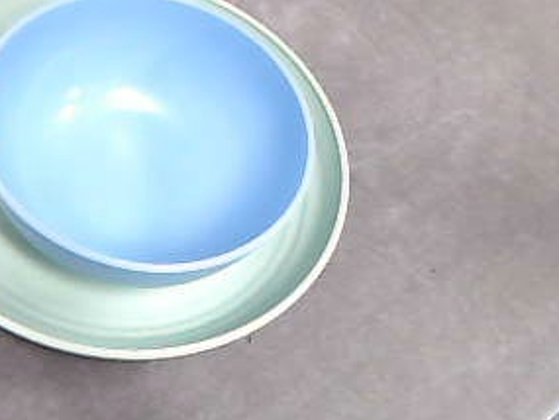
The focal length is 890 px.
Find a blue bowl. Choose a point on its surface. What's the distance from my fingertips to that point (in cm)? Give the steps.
Where the fingertips would meet: pixel (284, 354), depth ≈ 12.3 cm
Blue bowl: pixel (142, 128), depth ≈ 41.6 cm
Forward = object depth - fingertip depth = 41.6 - 12.3 = 29.3 cm
Right of the fingertips ≈ -6.4 cm
Down from the fingertips ≈ -3.5 cm
Distance = sqrt(forward^2 + right^2 + down^2) = sqrt(29.3^2 + (-6.4)^2 + (-3.5)^2) = 30.2 cm
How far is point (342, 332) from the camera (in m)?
0.393
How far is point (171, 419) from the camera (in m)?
0.350
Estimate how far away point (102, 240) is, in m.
0.377
